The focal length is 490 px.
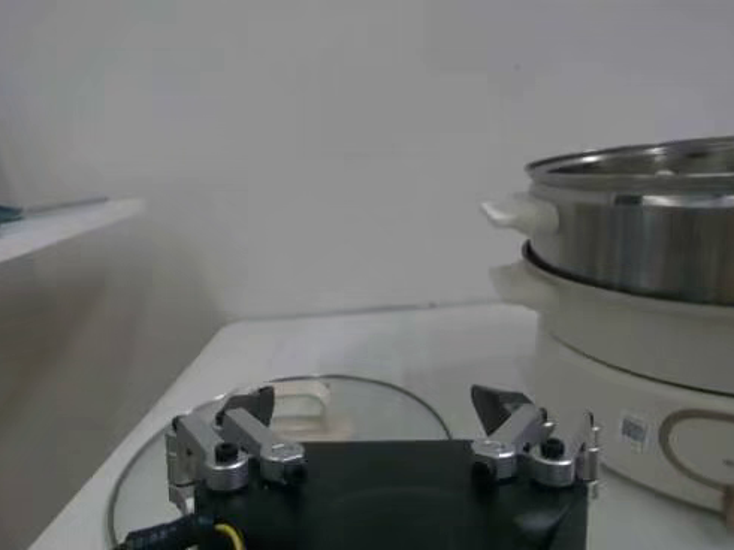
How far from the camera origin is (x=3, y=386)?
82.2 centimetres

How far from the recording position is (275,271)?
0.75 m

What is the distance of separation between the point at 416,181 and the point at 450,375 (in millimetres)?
294

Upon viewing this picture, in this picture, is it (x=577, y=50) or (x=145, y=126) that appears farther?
(x=145, y=126)

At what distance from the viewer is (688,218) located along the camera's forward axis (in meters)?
0.28

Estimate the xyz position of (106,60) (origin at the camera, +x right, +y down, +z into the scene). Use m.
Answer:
(-0.369, -0.304, 0.680)

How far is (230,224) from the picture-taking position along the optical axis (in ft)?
2.40

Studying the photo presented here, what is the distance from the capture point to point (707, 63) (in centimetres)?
64.0

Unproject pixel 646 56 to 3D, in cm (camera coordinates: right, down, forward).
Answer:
(35.9, -28.1, 64.2)

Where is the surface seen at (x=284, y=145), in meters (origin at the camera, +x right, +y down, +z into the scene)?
(-0.118, -0.184, 0.698)

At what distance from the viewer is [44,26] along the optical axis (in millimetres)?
673

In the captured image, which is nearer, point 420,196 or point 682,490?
point 682,490

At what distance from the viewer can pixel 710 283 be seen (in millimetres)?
277

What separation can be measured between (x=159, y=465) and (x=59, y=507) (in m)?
0.67

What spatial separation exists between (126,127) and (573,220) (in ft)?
2.09

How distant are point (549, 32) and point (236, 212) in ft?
1.61

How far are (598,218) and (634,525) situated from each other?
0.20m

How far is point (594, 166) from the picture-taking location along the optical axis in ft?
1.56

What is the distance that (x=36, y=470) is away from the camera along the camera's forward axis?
34.05 inches

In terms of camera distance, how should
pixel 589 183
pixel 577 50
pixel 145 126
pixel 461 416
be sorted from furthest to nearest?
1. pixel 145 126
2. pixel 577 50
3. pixel 461 416
4. pixel 589 183

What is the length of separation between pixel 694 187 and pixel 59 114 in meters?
0.79

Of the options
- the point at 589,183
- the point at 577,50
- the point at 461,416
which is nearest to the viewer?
the point at 589,183

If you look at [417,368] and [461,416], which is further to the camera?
[417,368]
